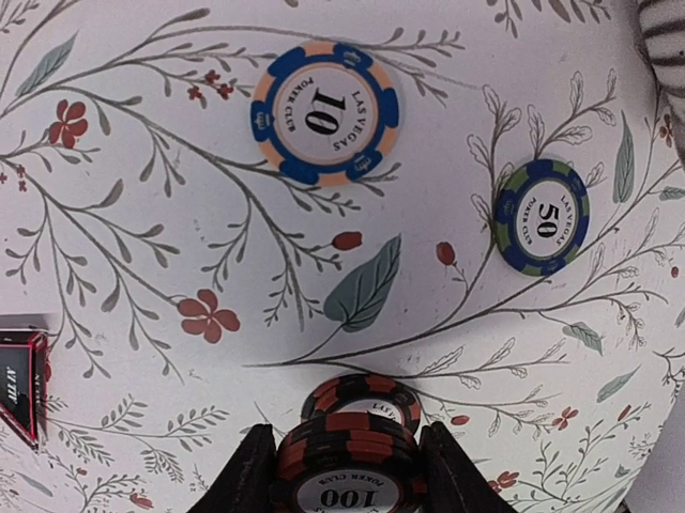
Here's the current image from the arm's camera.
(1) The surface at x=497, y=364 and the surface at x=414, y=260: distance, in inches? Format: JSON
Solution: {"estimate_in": 2.2}
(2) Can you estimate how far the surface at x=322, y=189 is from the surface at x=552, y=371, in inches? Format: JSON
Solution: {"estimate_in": 4.6}
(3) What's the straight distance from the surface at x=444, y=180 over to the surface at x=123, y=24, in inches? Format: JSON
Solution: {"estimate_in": 4.2}
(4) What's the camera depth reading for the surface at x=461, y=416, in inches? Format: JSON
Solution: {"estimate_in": 5.1}
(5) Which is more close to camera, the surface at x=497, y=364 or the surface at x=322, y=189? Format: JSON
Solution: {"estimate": "surface at x=322, y=189"}
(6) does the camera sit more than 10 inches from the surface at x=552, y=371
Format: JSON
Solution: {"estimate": false}
